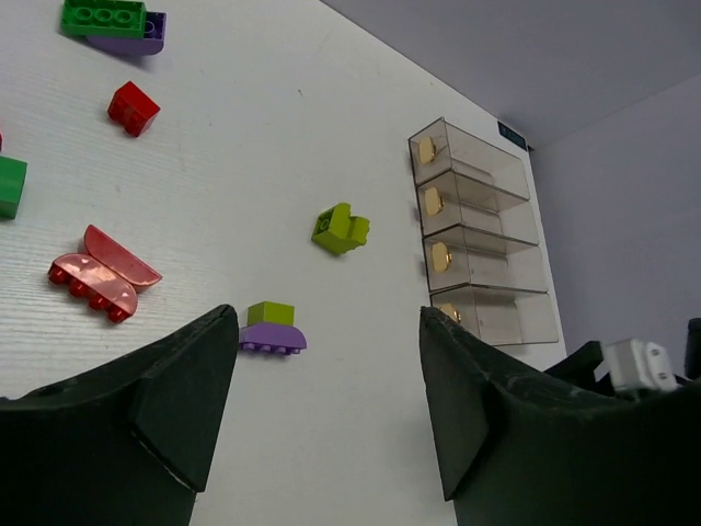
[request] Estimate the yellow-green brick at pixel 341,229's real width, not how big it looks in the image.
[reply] 6.1cm
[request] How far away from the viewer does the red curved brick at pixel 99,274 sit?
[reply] 30.8cm
